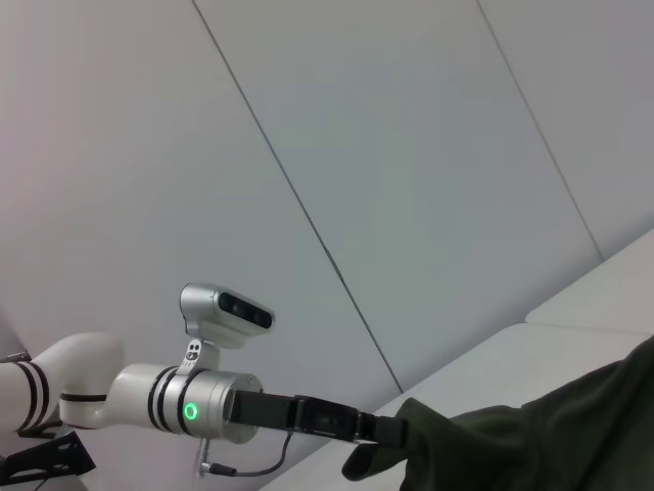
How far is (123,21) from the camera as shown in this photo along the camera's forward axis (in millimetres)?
809

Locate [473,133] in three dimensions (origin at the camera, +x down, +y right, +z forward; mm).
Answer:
(-175, 213, 940)

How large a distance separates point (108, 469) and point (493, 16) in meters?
0.839

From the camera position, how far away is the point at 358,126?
2.931 feet

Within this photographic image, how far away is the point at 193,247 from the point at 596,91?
669 millimetres

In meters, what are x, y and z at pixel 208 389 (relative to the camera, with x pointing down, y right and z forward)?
(0.106, -0.094, 0.470)

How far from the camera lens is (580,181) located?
0.984m

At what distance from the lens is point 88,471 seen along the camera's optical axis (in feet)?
4.955

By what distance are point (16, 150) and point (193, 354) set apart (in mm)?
442

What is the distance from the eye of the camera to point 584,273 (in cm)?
98.2

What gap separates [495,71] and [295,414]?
693 mm

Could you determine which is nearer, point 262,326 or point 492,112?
point 262,326

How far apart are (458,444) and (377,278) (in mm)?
481

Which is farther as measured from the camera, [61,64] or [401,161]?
[401,161]

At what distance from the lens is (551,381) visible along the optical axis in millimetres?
680

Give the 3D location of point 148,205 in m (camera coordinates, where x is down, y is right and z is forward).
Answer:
(-0.058, -0.243, 0.818)

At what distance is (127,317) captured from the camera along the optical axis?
2.661 ft

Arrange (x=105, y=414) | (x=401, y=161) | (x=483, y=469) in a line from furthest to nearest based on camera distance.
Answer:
(x=401, y=161) → (x=105, y=414) → (x=483, y=469)

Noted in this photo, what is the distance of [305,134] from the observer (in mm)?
873

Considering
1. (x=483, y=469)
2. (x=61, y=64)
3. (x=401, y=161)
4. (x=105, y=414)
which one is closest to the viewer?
(x=483, y=469)

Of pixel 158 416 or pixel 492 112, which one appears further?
pixel 492 112

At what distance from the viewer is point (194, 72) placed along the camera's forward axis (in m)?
0.833

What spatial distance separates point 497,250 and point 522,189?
0.337 feet
